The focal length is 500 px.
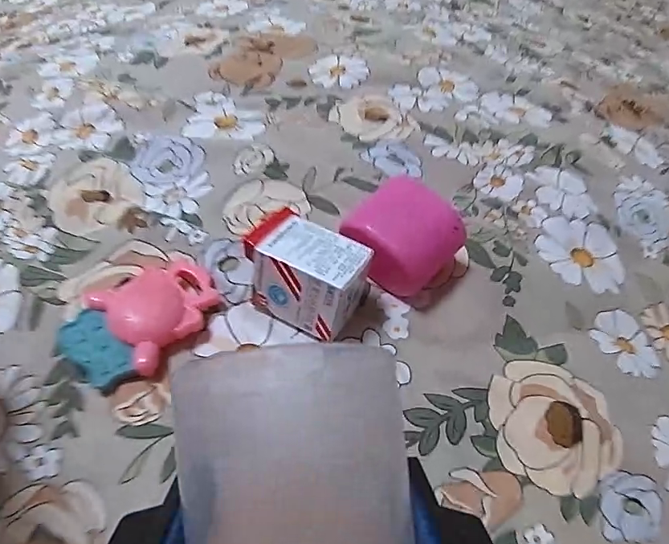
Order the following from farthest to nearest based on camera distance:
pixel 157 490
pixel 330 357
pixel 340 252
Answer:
pixel 340 252 > pixel 157 490 > pixel 330 357

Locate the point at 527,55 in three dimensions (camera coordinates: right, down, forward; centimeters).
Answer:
(28.0, -32.5, 63.2)

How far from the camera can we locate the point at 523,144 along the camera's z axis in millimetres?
454

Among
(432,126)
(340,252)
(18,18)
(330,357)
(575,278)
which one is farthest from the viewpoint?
(18,18)

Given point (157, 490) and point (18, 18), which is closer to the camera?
point (157, 490)

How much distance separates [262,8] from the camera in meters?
0.667

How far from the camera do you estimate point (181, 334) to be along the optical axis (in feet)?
0.923

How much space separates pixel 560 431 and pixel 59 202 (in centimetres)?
40.0

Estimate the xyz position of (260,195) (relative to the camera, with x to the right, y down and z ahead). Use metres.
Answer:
(-0.055, -0.059, 0.368)

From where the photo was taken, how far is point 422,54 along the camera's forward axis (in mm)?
573

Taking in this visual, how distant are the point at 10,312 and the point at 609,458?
40.0 cm

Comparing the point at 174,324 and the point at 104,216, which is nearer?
the point at 174,324

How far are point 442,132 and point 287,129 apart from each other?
0.143m

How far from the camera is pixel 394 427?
97mm

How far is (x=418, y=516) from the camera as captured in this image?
0.088 meters

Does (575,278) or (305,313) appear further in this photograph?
(575,278)

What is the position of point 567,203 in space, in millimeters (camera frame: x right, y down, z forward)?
(205, -66, 399)

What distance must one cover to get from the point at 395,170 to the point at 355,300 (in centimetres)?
15.2

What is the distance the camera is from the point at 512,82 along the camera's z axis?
1.825 ft

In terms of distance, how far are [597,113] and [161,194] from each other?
1.695ft

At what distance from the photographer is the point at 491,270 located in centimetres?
33.6

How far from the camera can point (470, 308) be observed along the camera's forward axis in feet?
1.027

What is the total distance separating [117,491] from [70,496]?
0.090 ft
